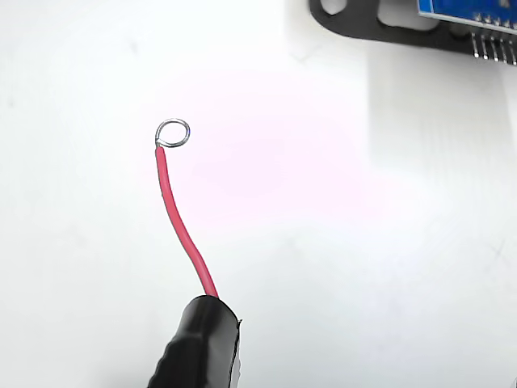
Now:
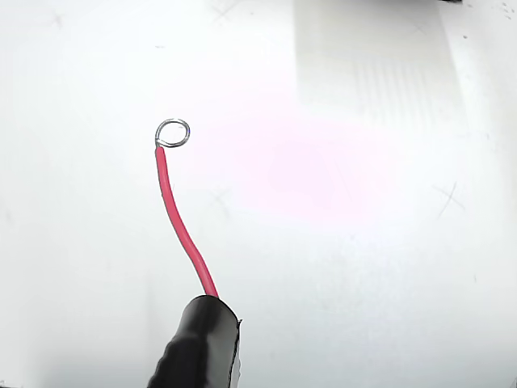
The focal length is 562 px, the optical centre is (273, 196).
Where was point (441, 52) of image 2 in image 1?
[501, 118]
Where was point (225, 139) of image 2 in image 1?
[304, 185]
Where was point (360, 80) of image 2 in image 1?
[428, 140]
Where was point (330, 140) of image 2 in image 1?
[399, 194]
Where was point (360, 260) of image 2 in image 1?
[416, 306]
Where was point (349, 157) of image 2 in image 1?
[414, 211]
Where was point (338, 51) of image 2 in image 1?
[410, 110]
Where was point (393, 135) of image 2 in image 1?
[453, 194]
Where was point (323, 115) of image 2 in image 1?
[393, 170]
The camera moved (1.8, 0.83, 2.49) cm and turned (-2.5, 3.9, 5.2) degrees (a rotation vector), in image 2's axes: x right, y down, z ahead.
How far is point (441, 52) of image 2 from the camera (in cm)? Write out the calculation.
In image 1: (501, 118)
Lens distortion: too large to triangulate
Estimated depth: about 30.1 cm
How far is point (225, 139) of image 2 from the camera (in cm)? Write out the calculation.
In image 1: (304, 185)
Lens distortion: small
Corrected for the turn = (304, 185) rotated by (2.5, -3.9, -5.2) degrees = (264, 159)
Disparity in x = 264 - 225 = 39 px
Pixels from centre = 264 - 273 = -9 px
Depth = (focal length * move right - pixels from centre * move ahead) / disparity = (562 * 1.8 - (-9) * 2.49) / 39 = (1011.6 - (-22.41)) / 39 = 1034.01 / 39 = 26.5 cm
